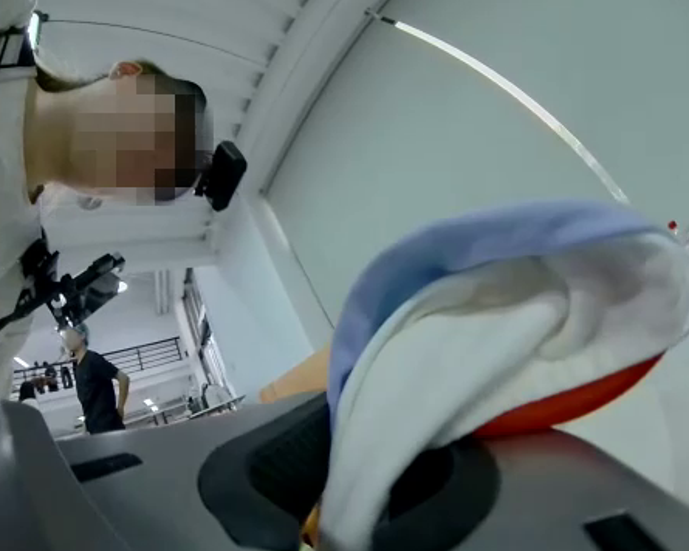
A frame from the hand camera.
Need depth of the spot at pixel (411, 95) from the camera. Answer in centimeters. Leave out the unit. 116.1
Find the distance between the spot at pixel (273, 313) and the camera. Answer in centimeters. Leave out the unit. 205.0
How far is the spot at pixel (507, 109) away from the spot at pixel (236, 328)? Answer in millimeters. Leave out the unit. 3261
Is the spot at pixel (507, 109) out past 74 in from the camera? Nope
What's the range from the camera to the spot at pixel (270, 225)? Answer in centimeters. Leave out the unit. 218.7
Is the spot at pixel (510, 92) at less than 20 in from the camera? Nope
